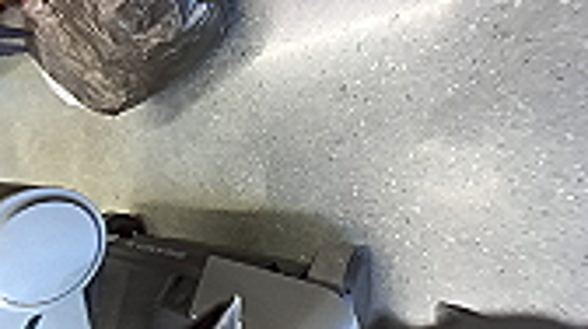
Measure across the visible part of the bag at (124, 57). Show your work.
Actual size ≈ 27.9 cm
Opposite edges: (36, 57), (197, 57)
Size in pixels = 197 - 36 = 161 px
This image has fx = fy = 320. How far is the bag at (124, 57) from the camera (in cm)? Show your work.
Depth = focal length · actual size / size in pixels = 320 · 27.9 / 161 = 55.5 cm
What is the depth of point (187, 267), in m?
0.465
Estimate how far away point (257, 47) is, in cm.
57.6
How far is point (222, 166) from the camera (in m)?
0.654
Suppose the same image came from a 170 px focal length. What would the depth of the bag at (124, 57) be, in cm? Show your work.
Depth = focal length · actual size / size in pixels = 170 · 27.9 / 161 = 29.5 cm
